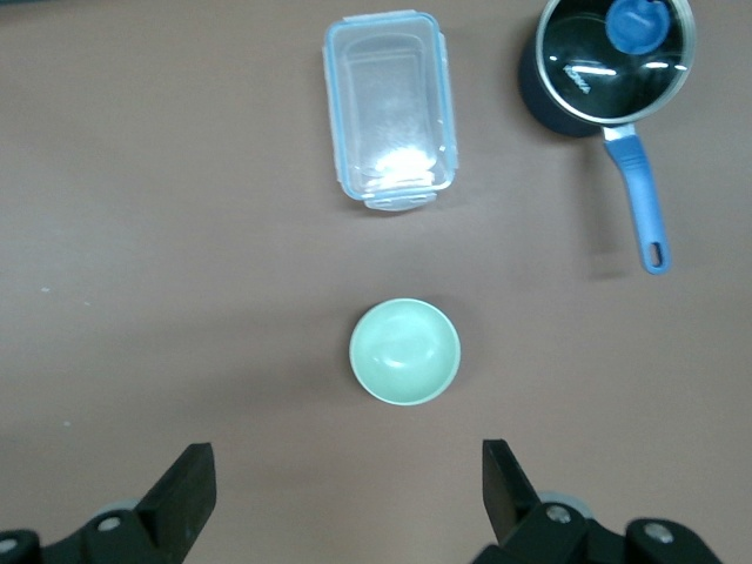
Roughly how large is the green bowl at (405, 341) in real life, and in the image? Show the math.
Physical span ≈ 14.1 cm
Edge pixels: (350, 351), (460, 351)
Span in pixels = 460 − 350 = 110 px
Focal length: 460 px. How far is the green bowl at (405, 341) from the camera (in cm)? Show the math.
Depth = focal length × physical span ÷ span in pixels = 460 × 14.1 ÷ 110 = 59.0 cm
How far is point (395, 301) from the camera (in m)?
0.59
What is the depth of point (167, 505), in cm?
11.7
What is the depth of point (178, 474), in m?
0.13
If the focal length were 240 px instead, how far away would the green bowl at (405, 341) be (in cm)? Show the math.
Depth = focal length × physical span ÷ span in pixels = 240 × 14.1 ÷ 110 = 30.8 cm
